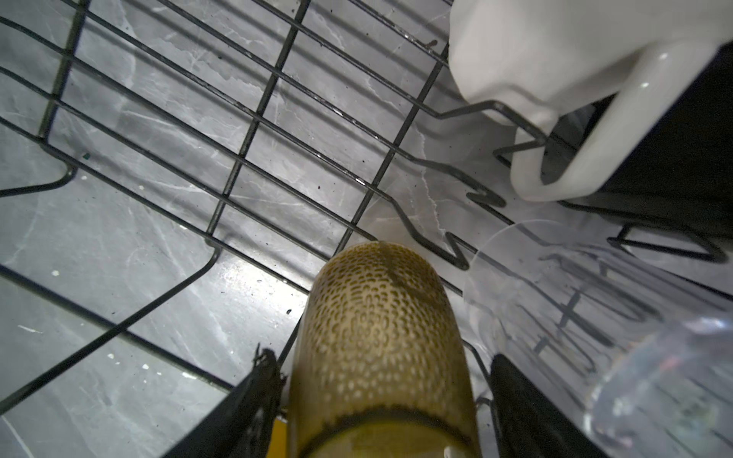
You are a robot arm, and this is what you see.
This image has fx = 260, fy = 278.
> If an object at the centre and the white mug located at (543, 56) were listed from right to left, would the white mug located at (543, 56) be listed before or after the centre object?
Before.
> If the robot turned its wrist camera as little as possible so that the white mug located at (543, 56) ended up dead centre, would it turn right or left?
Right.
